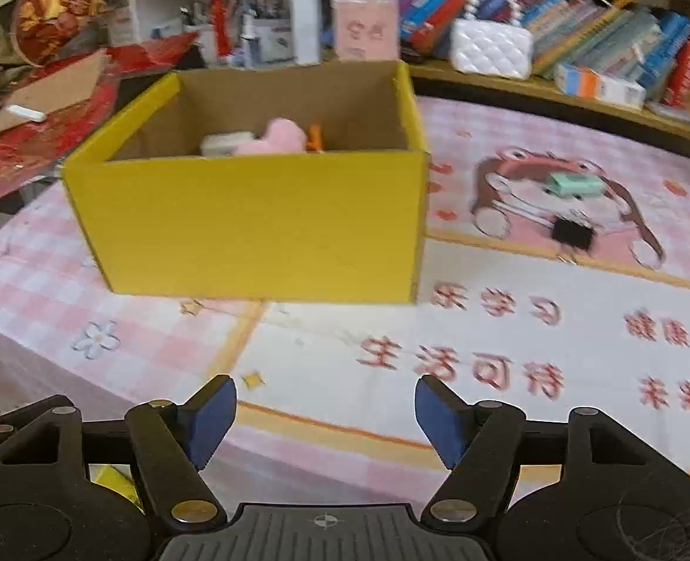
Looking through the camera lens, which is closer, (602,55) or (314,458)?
(314,458)

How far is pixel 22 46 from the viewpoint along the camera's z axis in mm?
696

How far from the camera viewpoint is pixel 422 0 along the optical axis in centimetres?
62.5

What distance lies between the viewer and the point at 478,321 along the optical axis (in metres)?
0.305

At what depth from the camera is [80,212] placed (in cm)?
27.3

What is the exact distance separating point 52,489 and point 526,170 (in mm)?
520

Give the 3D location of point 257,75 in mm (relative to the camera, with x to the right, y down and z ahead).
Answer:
(-87, -208, 408)

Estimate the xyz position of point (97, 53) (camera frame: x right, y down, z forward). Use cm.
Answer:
(-49.8, -46.2, 70.6)

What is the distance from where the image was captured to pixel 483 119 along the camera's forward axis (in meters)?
0.585

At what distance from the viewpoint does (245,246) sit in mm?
285

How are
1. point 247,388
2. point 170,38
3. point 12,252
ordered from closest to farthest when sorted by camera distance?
1. point 247,388
2. point 12,252
3. point 170,38

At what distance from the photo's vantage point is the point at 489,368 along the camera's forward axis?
274mm

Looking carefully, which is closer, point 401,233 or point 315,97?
point 401,233

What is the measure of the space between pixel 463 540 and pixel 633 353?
30.2 centimetres

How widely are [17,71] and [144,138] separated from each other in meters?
0.942

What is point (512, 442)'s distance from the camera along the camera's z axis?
7.7 cm

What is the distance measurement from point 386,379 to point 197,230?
155 mm

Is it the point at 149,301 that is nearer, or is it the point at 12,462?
the point at 12,462

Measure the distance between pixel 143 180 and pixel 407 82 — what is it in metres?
0.224

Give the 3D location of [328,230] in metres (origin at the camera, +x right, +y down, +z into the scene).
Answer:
(-0.010, -0.031, 0.272)

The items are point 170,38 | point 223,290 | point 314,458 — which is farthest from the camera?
point 170,38

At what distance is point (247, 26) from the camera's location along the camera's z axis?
72.9 centimetres
